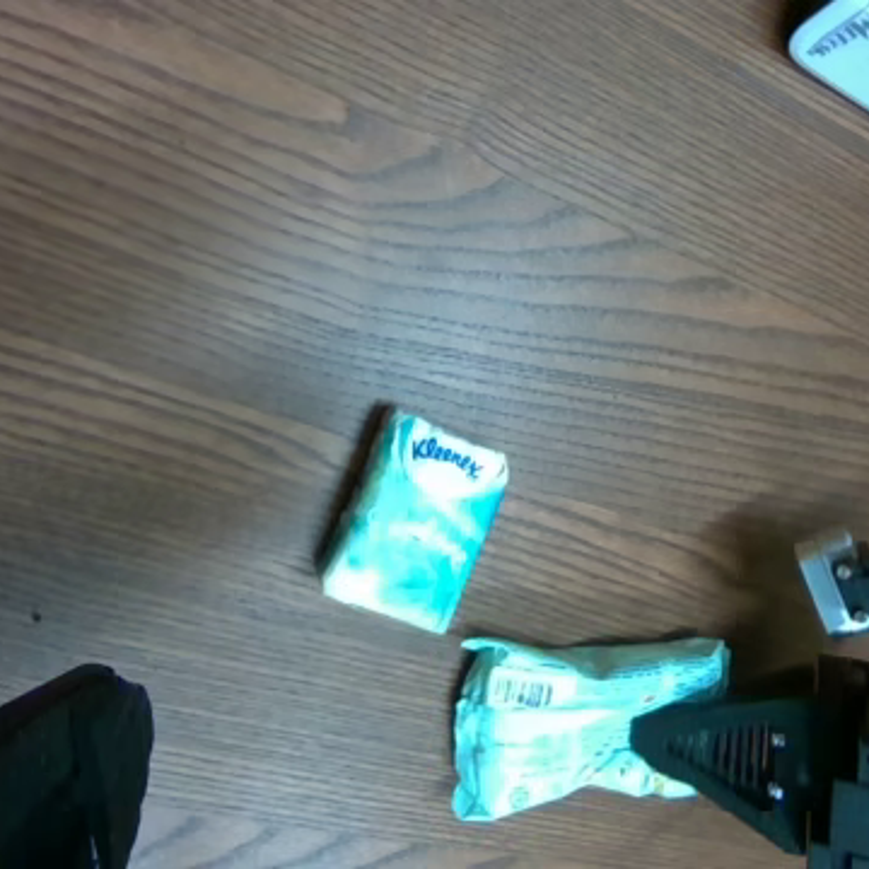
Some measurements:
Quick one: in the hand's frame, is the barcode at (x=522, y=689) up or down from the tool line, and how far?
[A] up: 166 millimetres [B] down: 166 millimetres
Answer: B
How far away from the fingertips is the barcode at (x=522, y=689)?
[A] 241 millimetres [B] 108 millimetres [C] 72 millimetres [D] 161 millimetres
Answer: A
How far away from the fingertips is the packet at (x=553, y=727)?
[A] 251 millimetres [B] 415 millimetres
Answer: A
